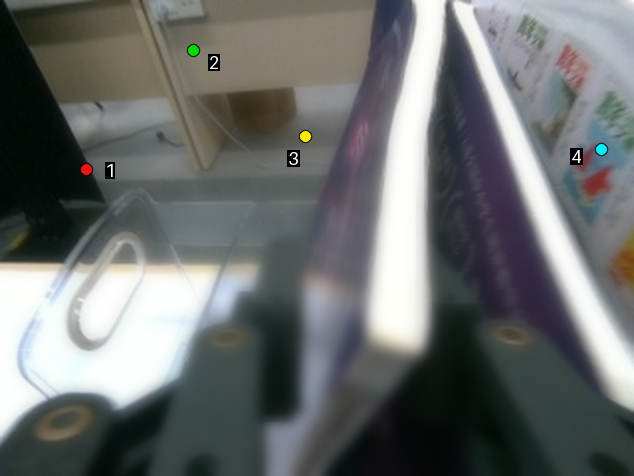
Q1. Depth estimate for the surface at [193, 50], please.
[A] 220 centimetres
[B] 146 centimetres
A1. B

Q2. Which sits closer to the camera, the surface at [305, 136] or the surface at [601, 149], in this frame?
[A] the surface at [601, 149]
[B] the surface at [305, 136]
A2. A

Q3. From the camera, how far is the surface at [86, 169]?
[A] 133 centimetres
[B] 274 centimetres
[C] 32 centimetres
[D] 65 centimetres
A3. A

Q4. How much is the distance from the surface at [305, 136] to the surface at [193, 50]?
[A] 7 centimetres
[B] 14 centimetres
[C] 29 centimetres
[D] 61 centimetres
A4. D

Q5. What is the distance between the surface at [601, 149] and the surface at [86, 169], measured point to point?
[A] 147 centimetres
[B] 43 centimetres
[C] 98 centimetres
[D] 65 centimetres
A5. A

